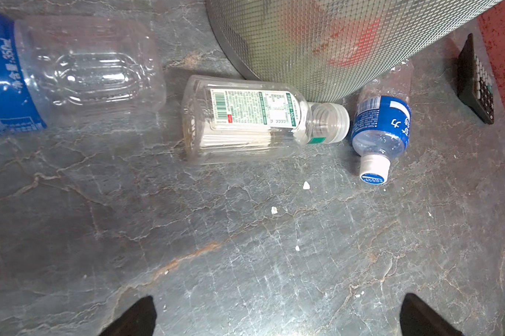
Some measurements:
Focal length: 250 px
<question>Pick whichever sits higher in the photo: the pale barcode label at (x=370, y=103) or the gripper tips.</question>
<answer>the pale barcode label at (x=370, y=103)</answer>
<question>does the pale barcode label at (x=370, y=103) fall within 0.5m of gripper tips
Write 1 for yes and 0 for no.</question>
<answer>1</answer>
